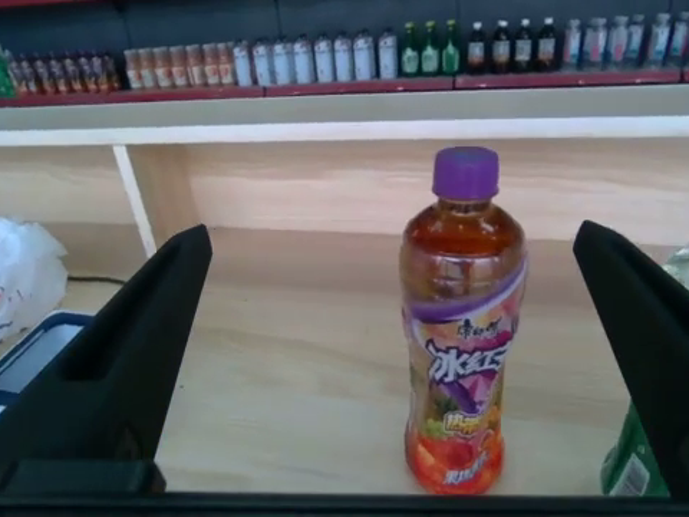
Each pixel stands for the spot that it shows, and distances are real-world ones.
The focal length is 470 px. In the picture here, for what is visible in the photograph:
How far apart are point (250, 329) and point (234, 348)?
2.9 centimetres

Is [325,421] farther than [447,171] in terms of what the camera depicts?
Yes

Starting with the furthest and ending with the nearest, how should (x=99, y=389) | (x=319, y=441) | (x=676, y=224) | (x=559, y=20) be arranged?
1. (x=559, y=20)
2. (x=676, y=224)
3. (x=319, y=441)
4. (x=99, y=389)

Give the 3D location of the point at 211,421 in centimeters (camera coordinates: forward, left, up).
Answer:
(36.2, 10.3, -12.7)

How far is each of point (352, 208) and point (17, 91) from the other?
7.167 ft

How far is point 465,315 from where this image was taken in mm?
214

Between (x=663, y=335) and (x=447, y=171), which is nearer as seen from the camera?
(x=663, y=335)

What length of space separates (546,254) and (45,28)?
8.389 ft

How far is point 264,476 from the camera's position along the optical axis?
1.028 feet

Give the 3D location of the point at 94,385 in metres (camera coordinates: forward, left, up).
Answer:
(0.076, 0.040, -0.021)

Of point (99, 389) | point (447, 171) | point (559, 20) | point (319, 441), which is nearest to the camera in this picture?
point (99, 389)

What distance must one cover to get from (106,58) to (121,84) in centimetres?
12.7

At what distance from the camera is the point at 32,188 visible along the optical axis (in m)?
0.68

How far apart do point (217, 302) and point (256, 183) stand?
0.18 metres

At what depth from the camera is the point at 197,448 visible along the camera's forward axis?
341 mm

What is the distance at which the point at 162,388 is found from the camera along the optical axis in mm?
94

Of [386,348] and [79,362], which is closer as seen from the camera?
[79,362]

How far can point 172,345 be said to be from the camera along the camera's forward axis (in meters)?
0.10

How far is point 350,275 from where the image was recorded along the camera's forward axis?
0.52 metres

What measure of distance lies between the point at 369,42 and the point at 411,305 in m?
1.82

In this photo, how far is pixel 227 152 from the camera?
0.60 m

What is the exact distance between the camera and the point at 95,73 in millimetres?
2061

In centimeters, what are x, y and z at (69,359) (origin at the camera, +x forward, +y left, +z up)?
(8.0, 4.7, -1.7)
